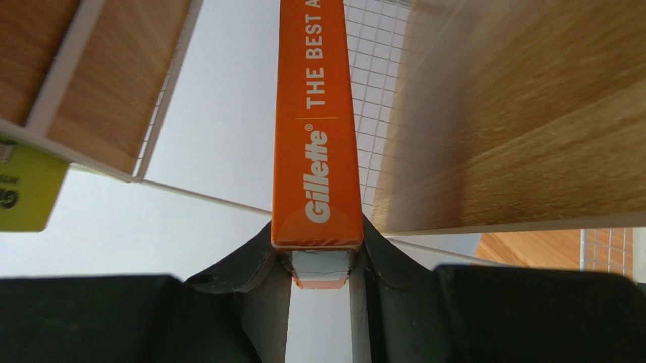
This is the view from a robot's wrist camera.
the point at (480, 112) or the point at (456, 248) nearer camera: The point at (480, 112)
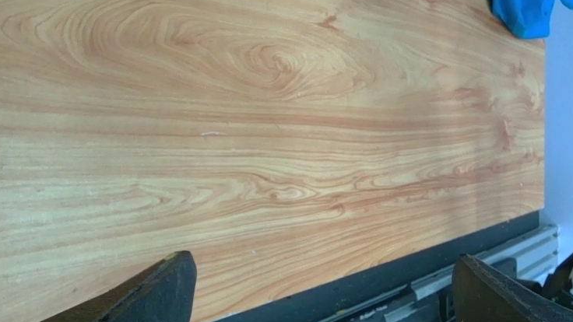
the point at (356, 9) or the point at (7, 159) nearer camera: The point at (7, 159)
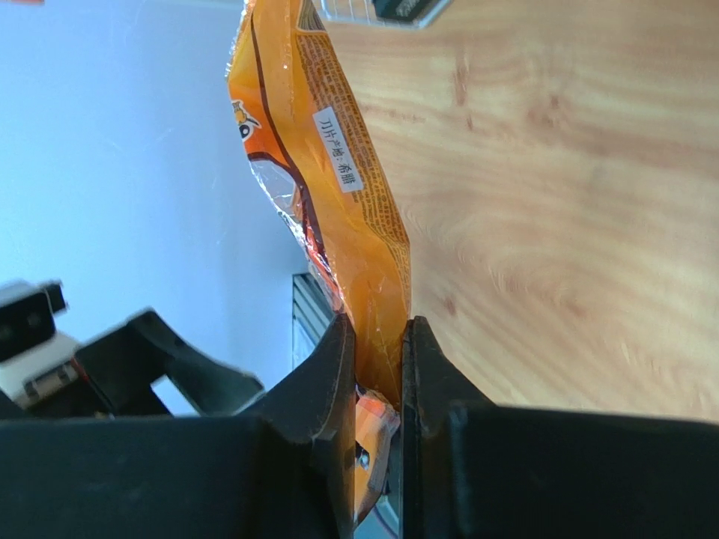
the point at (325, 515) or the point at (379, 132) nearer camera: The point at (325, 515)
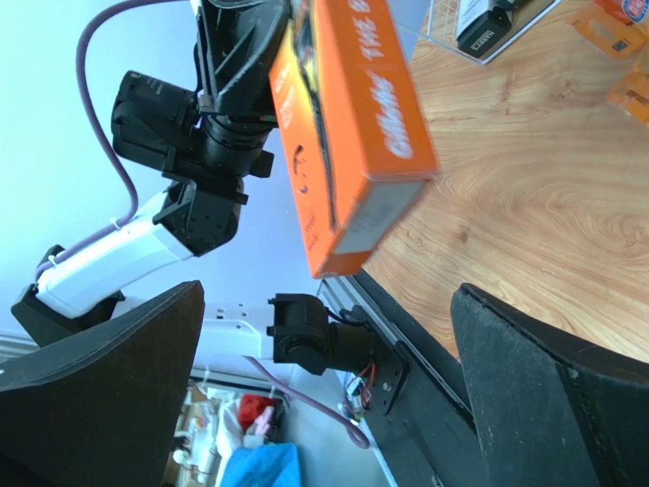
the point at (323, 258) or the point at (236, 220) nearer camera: The point at (323, 258)
